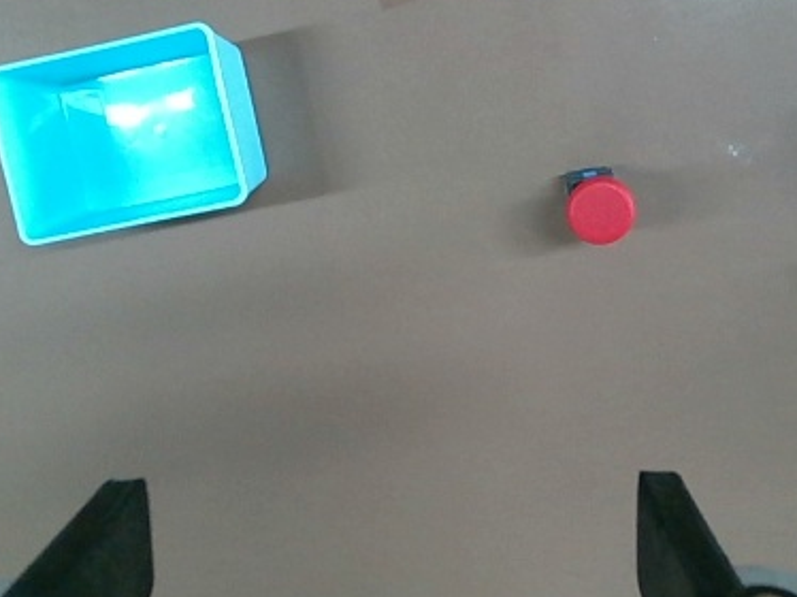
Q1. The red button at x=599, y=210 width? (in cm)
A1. Approximately 4.0 centimeters

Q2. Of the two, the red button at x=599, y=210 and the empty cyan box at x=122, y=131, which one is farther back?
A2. The empty cyan box

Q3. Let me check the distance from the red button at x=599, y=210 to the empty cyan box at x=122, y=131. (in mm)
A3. Approximately 323 millimeters

